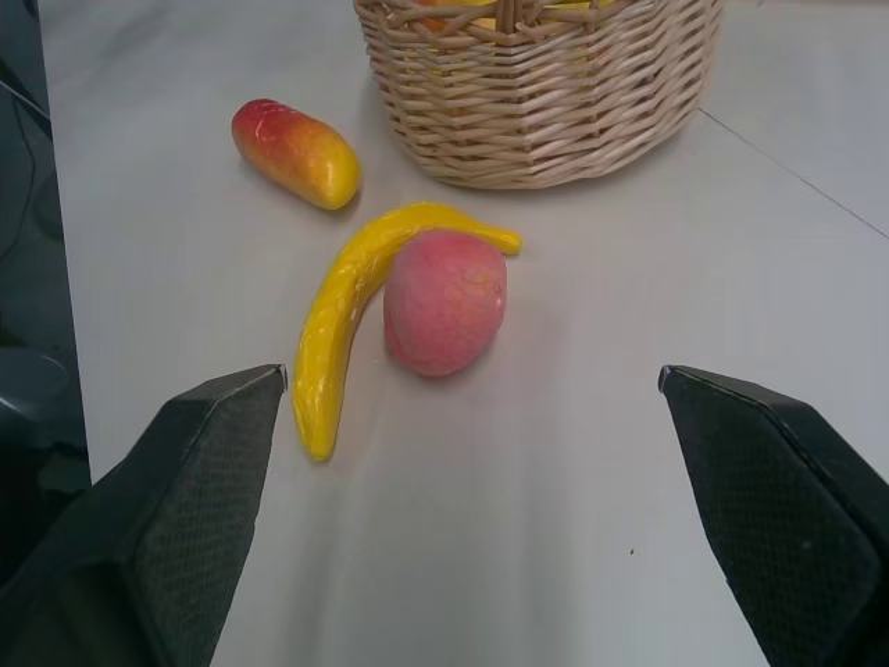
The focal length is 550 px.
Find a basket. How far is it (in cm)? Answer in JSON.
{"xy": [510, 93], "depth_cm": 26.0}
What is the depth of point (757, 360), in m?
0.24
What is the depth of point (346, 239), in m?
0.32
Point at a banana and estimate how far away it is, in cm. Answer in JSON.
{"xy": [359, 270], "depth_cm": 26.2}
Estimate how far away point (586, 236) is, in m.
0.29
